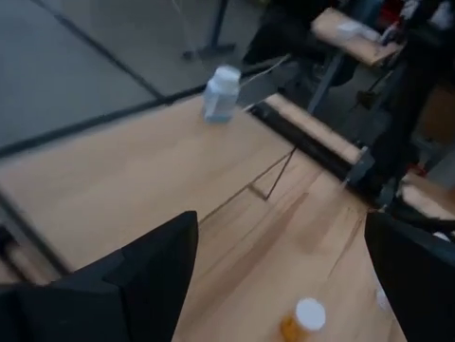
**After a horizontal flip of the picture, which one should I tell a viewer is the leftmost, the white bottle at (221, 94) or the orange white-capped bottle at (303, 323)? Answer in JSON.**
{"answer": "the orange white-capped bottle"}

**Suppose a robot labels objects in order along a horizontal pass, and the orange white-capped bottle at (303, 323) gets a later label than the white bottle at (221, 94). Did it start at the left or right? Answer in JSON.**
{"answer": "left"}

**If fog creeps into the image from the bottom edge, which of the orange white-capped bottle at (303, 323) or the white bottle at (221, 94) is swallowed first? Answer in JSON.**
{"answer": "the orange white-capped bottle"}

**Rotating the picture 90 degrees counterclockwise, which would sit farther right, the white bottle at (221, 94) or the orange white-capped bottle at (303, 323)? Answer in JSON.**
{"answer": "the orange white-capped bottle"}

